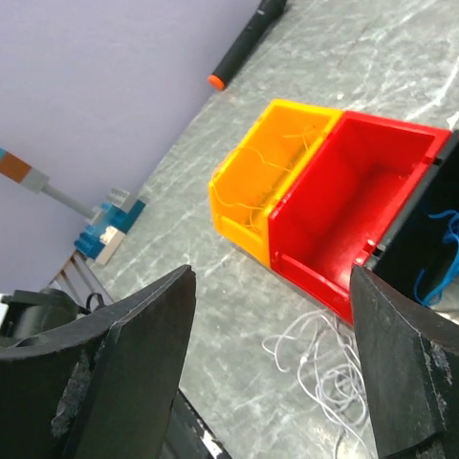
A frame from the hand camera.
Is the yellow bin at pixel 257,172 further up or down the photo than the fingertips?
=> Up.
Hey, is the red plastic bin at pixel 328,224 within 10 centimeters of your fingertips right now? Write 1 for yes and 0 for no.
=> 0
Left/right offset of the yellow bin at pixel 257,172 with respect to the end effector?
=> Left 3.3 centimeters.
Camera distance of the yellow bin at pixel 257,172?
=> 48.5 centimeters.
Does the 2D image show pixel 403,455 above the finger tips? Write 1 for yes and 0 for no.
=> 0.
